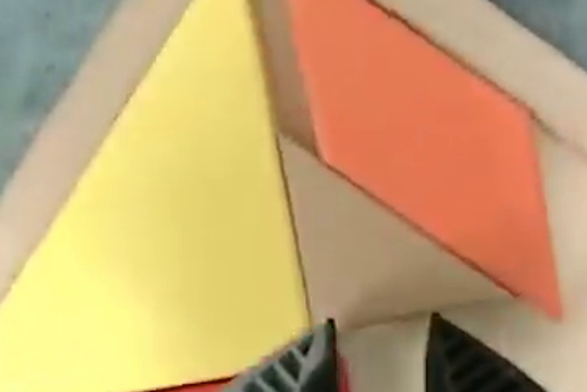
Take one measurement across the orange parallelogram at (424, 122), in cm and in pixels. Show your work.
Actual size ≈ 2.4 cm
Opposite edges: (373, 196), (463, 66)
Apparent size = √((463 - 373)² + (196 - 66)²) = 158 px
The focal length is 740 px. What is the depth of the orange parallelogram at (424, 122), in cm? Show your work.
Depth = focal length × actual size / apparent size = 740 × 2.4 / 158 = 11.2 cm
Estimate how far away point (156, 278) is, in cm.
11.9
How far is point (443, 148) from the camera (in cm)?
11.5
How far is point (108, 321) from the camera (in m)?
0.121
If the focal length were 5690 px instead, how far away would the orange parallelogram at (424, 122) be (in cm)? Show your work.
Depth = focal length × actual size / apparent size = 5690 × 2.4 / 158 = 86.4 cm
